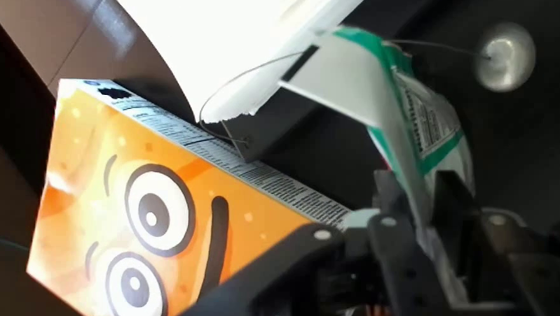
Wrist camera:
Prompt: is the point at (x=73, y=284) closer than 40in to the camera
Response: Yes.

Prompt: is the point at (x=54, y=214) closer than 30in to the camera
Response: Yes.

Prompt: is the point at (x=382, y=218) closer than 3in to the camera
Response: No.

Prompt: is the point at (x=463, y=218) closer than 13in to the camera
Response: Yes.

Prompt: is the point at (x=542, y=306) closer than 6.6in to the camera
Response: Yes.

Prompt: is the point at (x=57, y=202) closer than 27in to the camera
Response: Yes.

